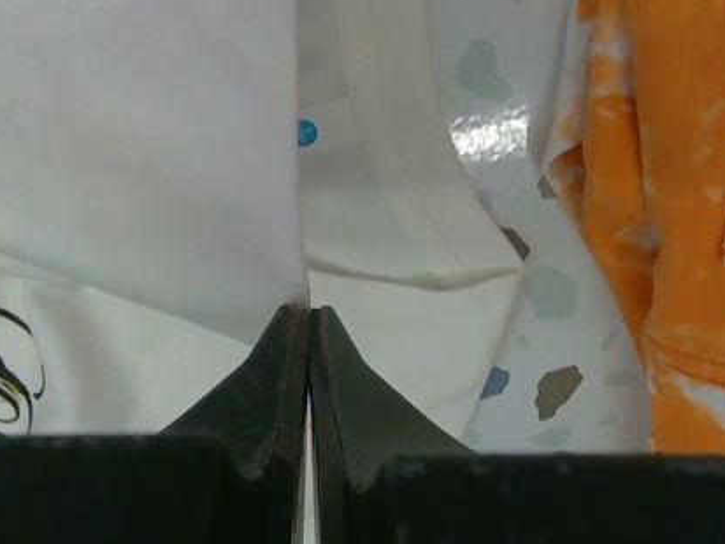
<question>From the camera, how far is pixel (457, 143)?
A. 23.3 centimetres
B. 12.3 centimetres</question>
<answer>A. 23.3 centimetres</answer>
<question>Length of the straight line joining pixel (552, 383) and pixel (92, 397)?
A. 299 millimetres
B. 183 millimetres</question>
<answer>B. 183 millimetres</answer>
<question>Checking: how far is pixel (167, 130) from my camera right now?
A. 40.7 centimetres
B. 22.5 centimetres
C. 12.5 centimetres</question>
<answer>B. 22.5 centimetres</answer>
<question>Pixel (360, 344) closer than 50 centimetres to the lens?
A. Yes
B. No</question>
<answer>A. Yes</answer>
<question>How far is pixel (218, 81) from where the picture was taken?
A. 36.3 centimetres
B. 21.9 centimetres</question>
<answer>B. 21.9 centimetres</answer>
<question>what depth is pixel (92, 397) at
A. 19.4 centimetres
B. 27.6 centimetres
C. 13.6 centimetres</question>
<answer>B. 27.6 centimetres</answer>
